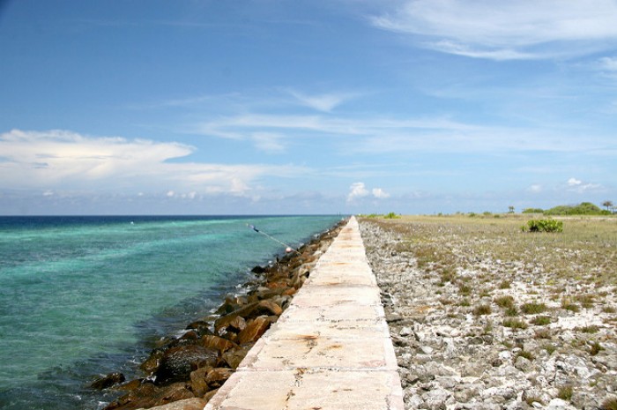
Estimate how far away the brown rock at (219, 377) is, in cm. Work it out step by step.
Endpoints: (206, 372), (233, 372)
Real size ≈ 33.0 cm
Size in pixels = 233 - 206 = 27 px
Focal length ≈ 480 px
Distance from the camera = focal length × real size / size in pixels = 480 × 33.0 / 27 = 586.7 cm
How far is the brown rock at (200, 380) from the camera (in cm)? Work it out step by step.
Endpoints: (200, 368), (200, 397)
Real size ≈ 35.4 cm
Size in pixels = 397 - 368 = 29 px
Distance from the camera = focal length × real size / size in pixels = 480 × 35.4 / 29 = 585.9 cm
